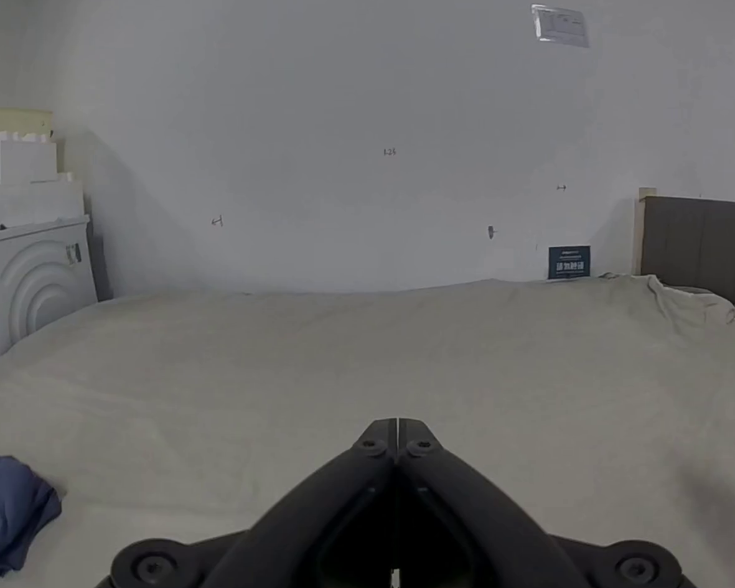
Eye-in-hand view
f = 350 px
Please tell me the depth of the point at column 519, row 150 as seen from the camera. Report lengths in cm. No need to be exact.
I'd say 106 cm.

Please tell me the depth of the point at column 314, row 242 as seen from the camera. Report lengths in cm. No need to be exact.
I'd say 120 cm.

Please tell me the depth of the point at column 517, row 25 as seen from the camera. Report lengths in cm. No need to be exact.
I'd say 92 cm.

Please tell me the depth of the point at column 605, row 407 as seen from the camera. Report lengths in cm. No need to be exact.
I'd say 43 cm.

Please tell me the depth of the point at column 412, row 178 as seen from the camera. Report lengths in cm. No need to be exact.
I'd say 112 cm.

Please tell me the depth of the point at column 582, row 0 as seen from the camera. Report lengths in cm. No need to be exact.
I'd say 85 cm.

